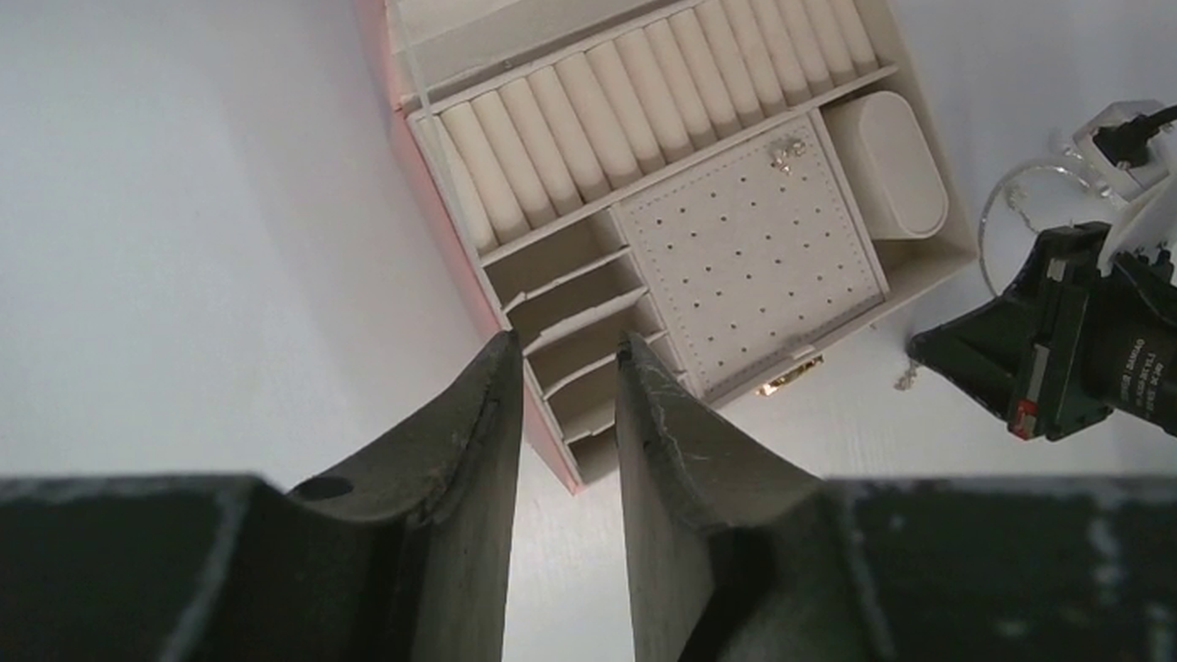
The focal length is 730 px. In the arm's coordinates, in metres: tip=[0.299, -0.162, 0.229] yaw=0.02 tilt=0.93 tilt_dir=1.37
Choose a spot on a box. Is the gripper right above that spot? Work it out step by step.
Box: pixel (627, 16)
Going straight down, the gripper lands at: (445, 301)
Error right in the image ≈ 0.064 m
Error up in the image ≈ 0.120 m
Image right, in the arm's axes = (cos(yaw), sin(yaw)) = (cos(0.02), sin(0.02)) = (1.000, 0.020)
Image up, in the arm's axes = (-sin(yaw), cos(yaw)) = (-0.020, 1.000)
Move = error right × image right + error up × image up = 0.064 × (1.000, 0.020) + 0.120 × (-0.020, 1.000) = (0.062, 0.121) m
Target = tip + move = (0.299, -0.162) + (0.062, 0.121) = (0.361, -0.041) m
Length of the move = √(0.062² + 0.121²) = 0.136 m
Lined up (within 0.02 m)? 0.136 ≥ 0.02, so no
